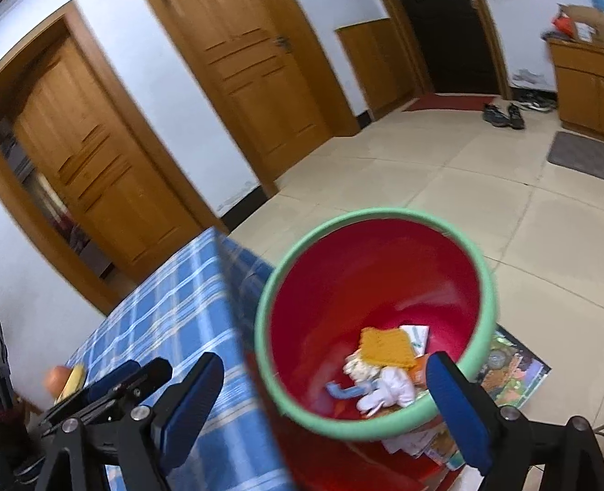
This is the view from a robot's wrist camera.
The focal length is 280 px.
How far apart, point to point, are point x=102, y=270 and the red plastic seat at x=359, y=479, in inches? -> Just about 135.2 inches.
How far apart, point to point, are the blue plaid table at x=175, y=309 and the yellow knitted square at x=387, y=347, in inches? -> Just about 12.2 inches.
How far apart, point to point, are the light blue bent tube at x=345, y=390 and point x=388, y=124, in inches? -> Just about 84.9 inches.
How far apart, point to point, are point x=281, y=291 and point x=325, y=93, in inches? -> Just about 83.8 inches.
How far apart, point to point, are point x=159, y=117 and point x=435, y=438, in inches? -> Just about 69.9 inches.
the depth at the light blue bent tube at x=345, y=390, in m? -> Maybe 0.367 metres.
